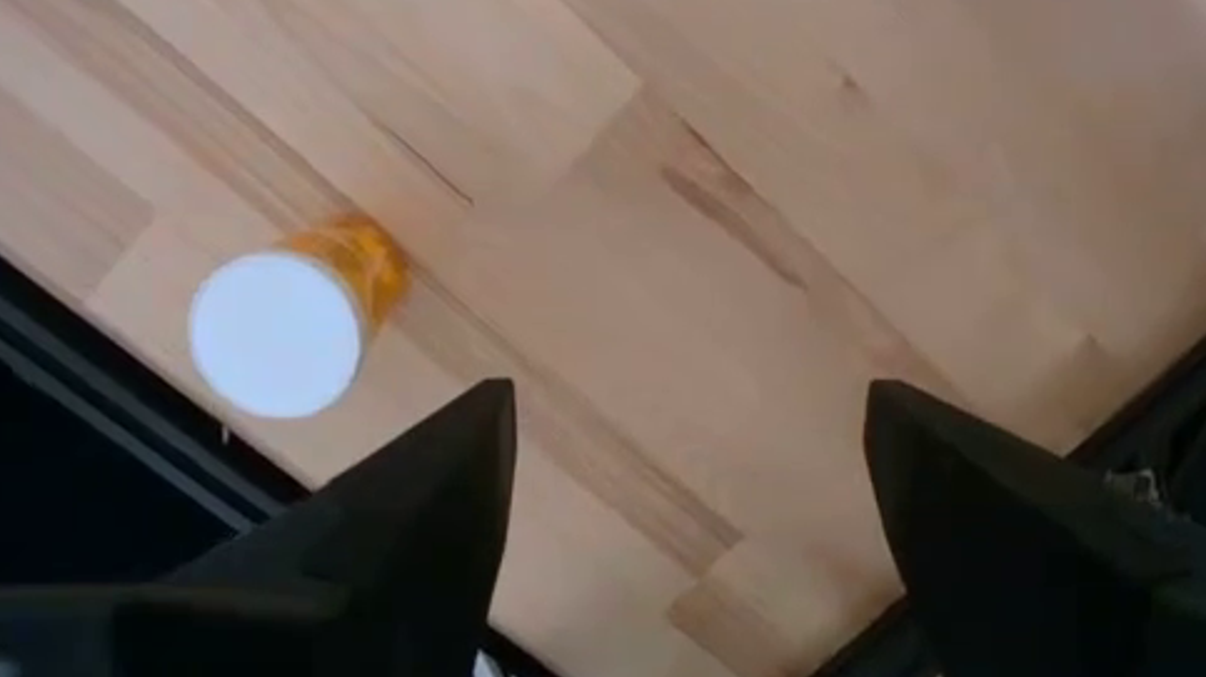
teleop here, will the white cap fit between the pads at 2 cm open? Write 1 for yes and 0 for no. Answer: 0
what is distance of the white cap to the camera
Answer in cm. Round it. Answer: Approx. 21 cm.
